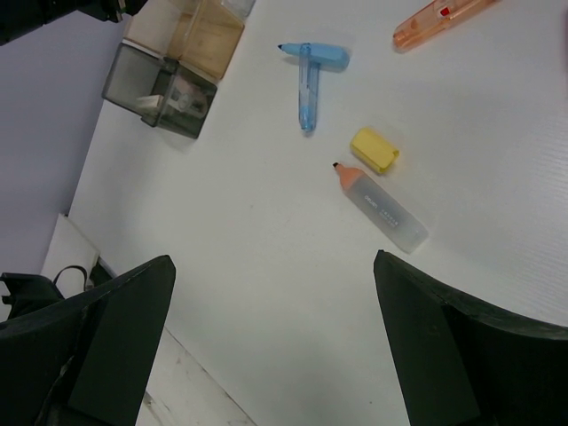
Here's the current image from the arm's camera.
The yellow cap @ (371, 148): how wide?

24 mm.

From end to end, how long is the orange highlighter @ (397, 224)?
1) 100 mm
2) 37 mm
3) 164 mm
4) 60 mm

1)

Not the length, the width: how wide is the orange highlighter @ (397, 224)?
1) 12 mm
2) 25 mm
3) 6 mm
4) 3 mm

2)

